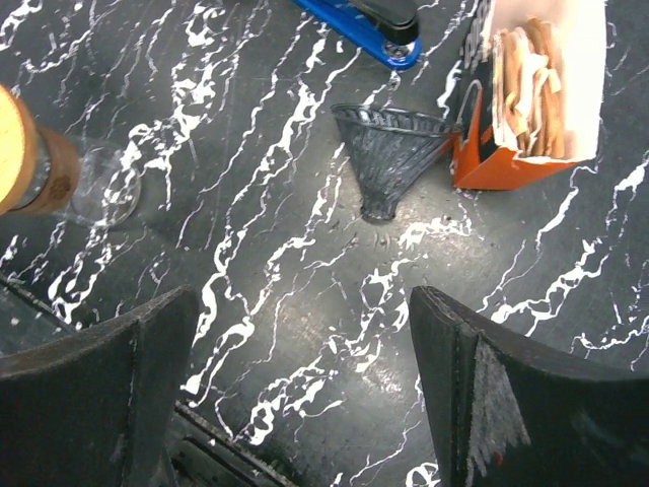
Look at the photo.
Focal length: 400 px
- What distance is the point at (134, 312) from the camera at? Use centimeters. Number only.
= 11.0
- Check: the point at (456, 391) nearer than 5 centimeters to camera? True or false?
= false
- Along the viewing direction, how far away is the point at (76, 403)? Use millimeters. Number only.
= 72
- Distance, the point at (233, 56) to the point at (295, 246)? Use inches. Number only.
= 7.7
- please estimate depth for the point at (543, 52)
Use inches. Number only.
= 10.2
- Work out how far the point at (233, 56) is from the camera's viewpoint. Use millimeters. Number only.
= 388
